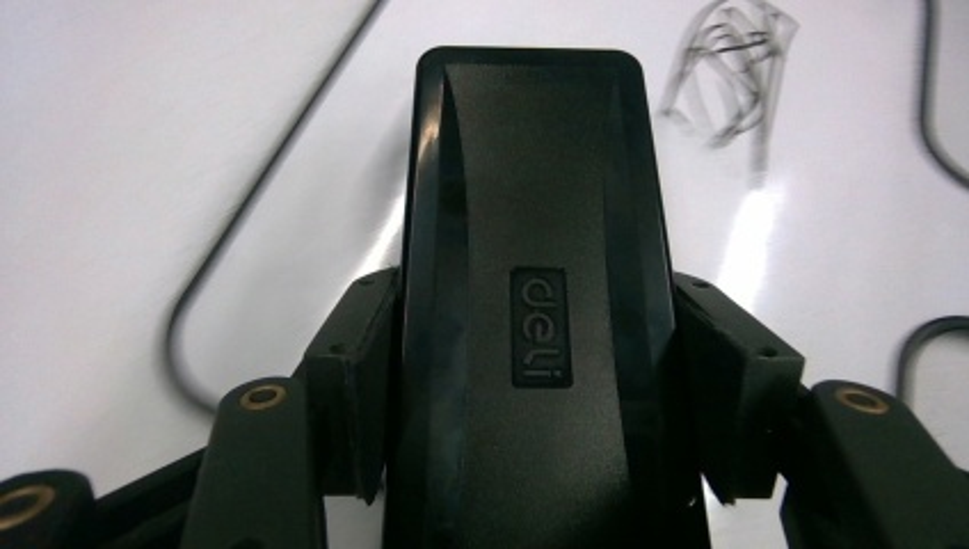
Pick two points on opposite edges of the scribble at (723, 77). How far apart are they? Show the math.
Real size: about 3.0 cm
Endpoints: (676, 67), (778, 90)
Size in pixels = sqrt((778 - 676)^2 + (90 - 67)^2) = 105 px
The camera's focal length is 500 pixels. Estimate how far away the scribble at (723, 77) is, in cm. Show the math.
Depth = focal length * real size / size in pixels = 500 * 3.0 / 105 = 14.3 cm
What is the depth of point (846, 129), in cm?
13.8
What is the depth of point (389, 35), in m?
0.150
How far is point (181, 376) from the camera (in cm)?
11.3
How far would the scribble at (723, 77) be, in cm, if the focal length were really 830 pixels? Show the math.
Depth = focal length * real size / size in pixels = 830 * 3.0 / 105 = 23.7 cm
